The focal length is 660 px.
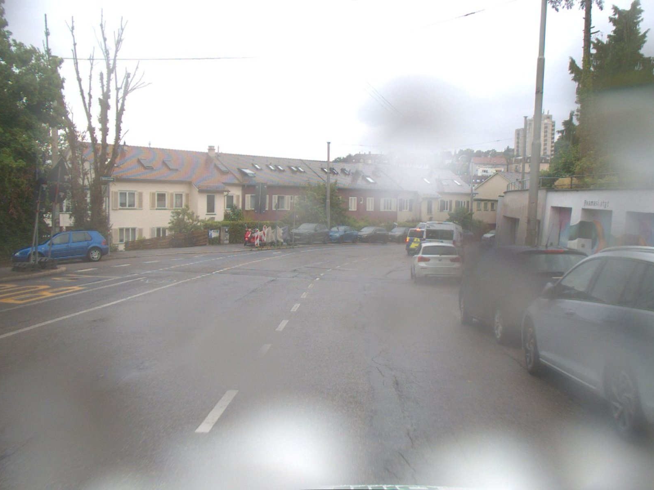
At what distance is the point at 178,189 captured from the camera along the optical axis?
195 ft

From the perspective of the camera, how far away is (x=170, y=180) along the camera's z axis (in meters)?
58.4

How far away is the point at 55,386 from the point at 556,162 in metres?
33.9

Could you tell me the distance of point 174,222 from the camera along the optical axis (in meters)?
51.5

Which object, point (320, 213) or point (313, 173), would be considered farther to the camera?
point (313, 173)

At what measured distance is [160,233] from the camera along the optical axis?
5845 centimetres

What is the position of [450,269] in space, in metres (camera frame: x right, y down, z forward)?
(4.36, 0.82, 23.16)

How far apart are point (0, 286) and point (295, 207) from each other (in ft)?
147

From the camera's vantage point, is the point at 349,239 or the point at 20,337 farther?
the point at 349,239

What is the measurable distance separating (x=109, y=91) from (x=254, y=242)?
46.6ft

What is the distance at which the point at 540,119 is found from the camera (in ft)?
74.2

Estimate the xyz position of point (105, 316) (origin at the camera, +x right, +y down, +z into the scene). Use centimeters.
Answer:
(-403, 124, 1221)

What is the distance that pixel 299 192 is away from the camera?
69623mm

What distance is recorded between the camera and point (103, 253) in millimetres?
31311

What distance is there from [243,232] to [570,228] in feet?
100

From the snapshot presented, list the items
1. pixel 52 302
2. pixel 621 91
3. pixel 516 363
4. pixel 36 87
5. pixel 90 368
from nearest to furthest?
pixel 90 368
pixel 516 363
pixel 52 302
pixel 36 87
pixel 621 91

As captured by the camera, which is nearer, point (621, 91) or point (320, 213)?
point (621, 91)

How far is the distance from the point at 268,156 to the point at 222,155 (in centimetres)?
653

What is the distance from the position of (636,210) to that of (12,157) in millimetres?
15453

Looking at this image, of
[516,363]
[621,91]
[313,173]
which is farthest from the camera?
[313,173]

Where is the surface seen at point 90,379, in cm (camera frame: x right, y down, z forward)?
(-248, 135, 705)

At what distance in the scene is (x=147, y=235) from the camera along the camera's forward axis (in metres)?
57.4

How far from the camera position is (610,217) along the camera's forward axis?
17736 millimetres
